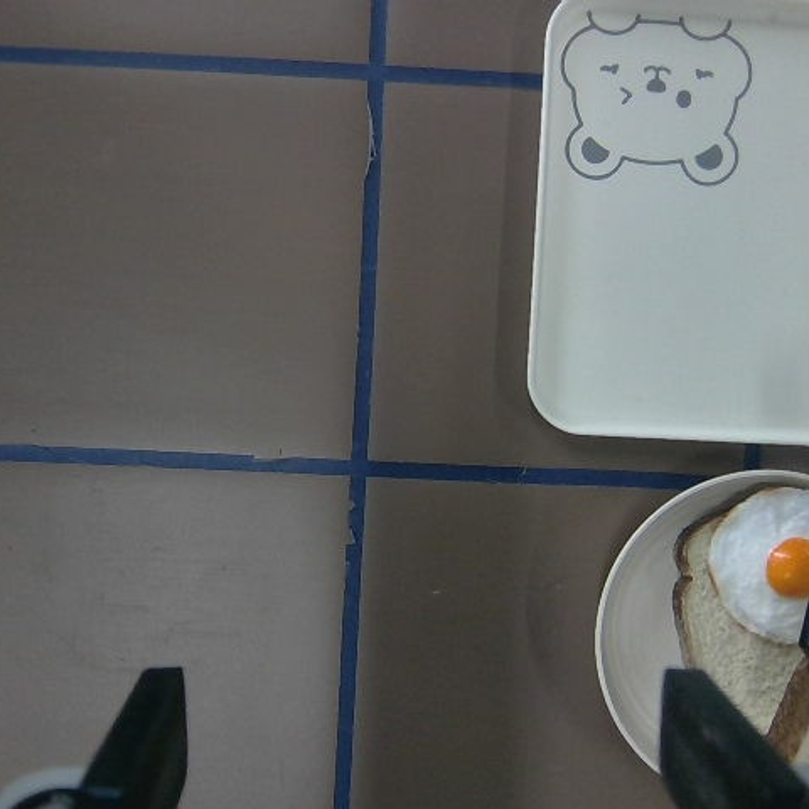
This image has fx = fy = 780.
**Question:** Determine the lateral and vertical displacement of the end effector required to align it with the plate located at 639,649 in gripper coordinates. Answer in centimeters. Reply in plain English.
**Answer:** The alignment correction needed for the plate located at 639,649 in the tool frame is 15.7 centimetres to the right and 12.4 centimetres down.

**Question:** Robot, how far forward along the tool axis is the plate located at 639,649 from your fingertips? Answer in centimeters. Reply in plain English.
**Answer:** For the fingertips to be even with the plate located at 639,649, the arm must advance 30.3 centimetres.

